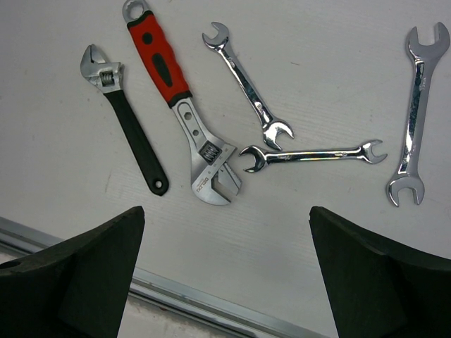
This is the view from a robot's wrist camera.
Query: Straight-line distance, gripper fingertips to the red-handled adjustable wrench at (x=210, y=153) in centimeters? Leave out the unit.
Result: 15.3
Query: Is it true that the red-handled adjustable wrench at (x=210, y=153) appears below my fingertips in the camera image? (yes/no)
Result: No.
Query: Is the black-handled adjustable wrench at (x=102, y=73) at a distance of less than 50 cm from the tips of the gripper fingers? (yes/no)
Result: Yes.
